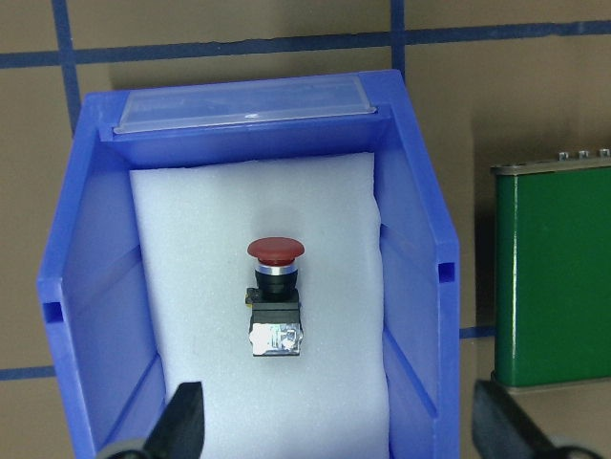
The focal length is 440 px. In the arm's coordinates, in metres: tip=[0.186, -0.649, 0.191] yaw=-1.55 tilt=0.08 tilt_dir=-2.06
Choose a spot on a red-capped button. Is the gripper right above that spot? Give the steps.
Red-capped button: at (272, 251)
Where the gripper would land: (310, 275)
Offset right in the image ≈ -0.026 m
Offset up in the image ≈ 0.026 m
Image right, in the arm's axes = (cos(yaw), sin(yaw)) = (cos(-1.55), sin(-1.55)) = (0.021, -1.000)
Image up, in the arm's axes = (-sin(yaw), cos(yaw)) = (1.000, 0.021)
Move = offset right · image right + offset up · image up = -0.026 · (0.021, -1.000) + 0.026 · (1.000, 0.021) = (0.025, 0.027) m
Target = tip + move = (0.186, -0.649) + (0.025, 0.027) = (0.211, -0.622) m
Distance to move = √(0.025² + 0.027²) = 0.037 m
Lined up (within 0.02 m)? 0.037 ≥ 0.02, so no
